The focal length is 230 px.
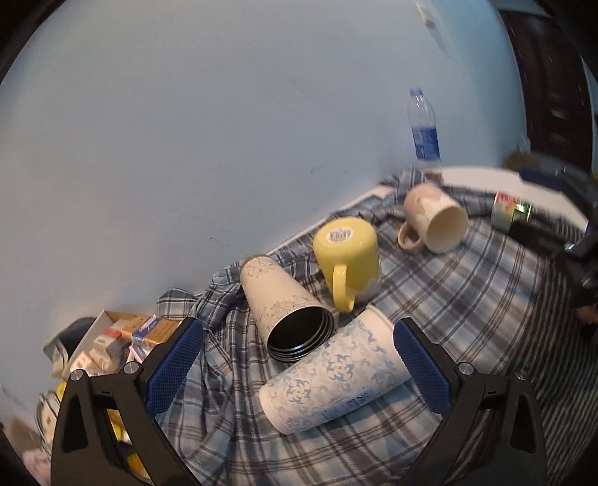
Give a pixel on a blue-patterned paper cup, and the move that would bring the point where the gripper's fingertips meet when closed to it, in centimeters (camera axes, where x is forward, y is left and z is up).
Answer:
[336, 378], offset (3.4, -3.1, -6.8)

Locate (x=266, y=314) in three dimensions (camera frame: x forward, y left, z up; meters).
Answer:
(0.242, 0.034, -0.068)

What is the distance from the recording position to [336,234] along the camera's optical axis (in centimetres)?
28.9

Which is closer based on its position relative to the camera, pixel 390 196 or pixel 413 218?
pixel 413 218

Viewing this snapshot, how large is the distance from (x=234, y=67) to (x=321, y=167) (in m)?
0.276

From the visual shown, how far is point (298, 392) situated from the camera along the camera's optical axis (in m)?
0.168

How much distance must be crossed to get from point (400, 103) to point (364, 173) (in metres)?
0.251

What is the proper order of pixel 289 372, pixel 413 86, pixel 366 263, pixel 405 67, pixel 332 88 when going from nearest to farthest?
pixel 289 372 < pixel 366 263 < pixel 332 88 < pixel 405 67 < pixel 413 86

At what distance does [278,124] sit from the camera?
38.4 centimetres

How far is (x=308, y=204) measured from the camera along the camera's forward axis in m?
0.488

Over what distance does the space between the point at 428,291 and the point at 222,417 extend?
0.981 feet

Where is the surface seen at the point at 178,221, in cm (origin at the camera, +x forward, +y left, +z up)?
(36.8, 21.4, 5.3)

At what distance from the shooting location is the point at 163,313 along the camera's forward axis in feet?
1.146

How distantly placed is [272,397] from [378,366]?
0.316 feet

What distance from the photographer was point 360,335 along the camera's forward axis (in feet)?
0.587

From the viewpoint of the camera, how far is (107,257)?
1.033 ft

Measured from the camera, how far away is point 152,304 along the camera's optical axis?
391 mm
